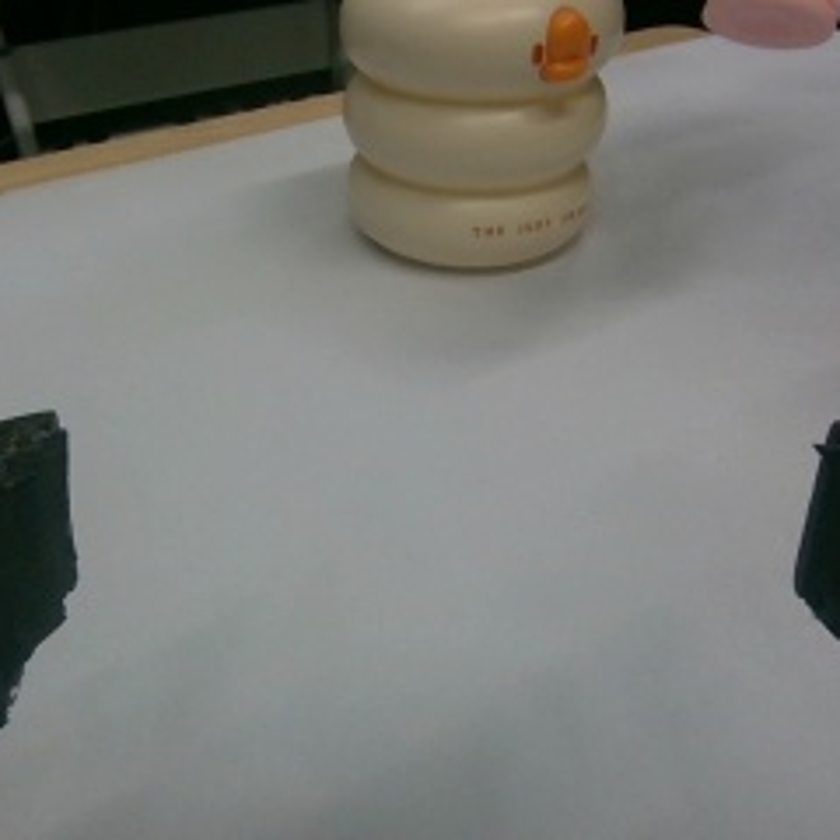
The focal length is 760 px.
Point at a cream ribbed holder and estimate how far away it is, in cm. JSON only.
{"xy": [481, 134], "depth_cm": 26.3}
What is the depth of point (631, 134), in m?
0.413
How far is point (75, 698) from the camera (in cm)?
16.5
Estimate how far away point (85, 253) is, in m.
0.322
